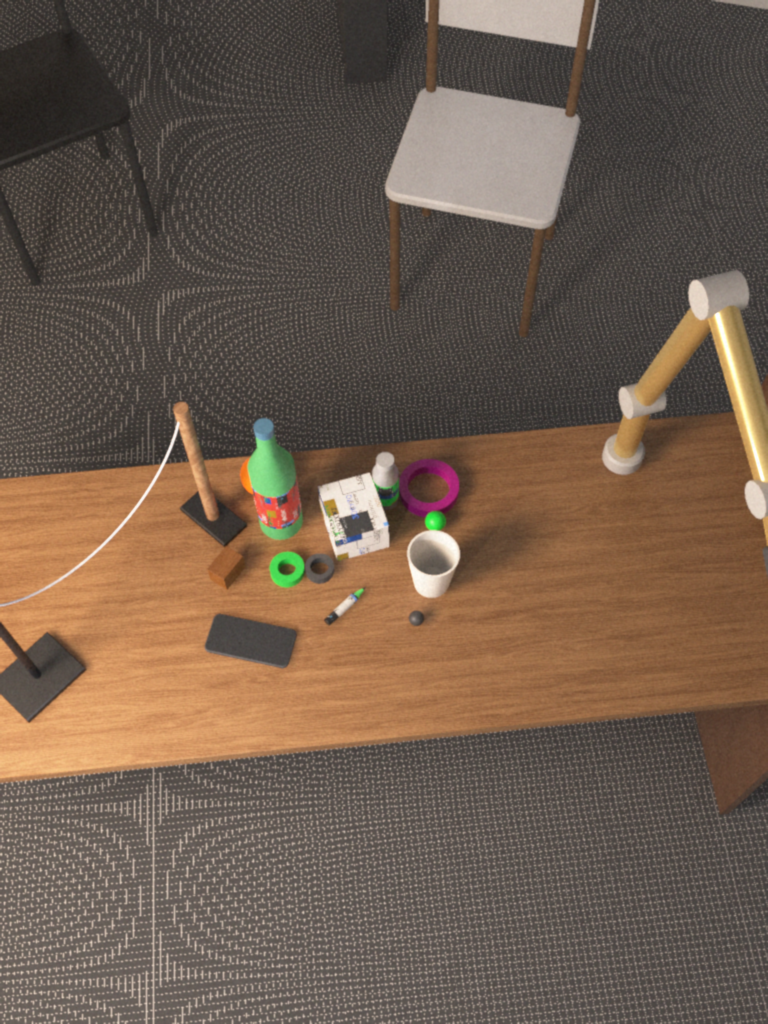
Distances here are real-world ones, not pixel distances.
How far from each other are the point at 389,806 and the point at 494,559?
837 mm

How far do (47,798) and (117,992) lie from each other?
0.456m

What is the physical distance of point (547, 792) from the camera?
2.476m

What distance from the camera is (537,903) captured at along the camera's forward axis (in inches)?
92.89

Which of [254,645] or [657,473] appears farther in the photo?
[657,473]

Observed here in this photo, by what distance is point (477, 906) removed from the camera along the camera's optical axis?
2358 millimetres

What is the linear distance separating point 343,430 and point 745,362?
1.605 meters

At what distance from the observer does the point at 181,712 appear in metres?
1.762

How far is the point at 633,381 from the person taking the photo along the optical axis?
302.9 centimetres

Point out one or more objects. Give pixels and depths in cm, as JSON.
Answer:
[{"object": "marker", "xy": [343, 607], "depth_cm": 183.4}, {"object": "cup", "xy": [433, 561], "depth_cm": 186.7}]

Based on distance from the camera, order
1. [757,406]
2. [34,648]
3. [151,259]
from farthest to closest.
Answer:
[151,259]
[34,648]
[757,406]

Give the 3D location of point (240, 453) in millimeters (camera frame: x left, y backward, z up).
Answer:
(385, -2925, 157)

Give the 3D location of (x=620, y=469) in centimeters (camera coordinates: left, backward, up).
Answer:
(-42.4, -195.5, 7.6)

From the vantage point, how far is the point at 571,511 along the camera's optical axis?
1936mm

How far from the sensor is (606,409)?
2.985 m

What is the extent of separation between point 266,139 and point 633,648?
235.1 centimetres

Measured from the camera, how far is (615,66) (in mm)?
3659

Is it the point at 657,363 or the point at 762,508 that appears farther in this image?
the point at 657,363
